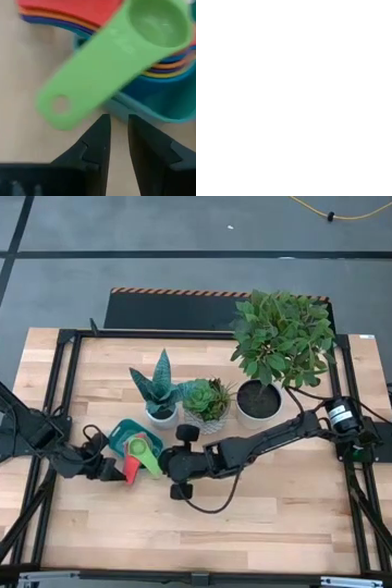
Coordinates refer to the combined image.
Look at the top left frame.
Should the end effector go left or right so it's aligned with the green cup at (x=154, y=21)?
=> right
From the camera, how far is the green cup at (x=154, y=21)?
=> 0.135 metres
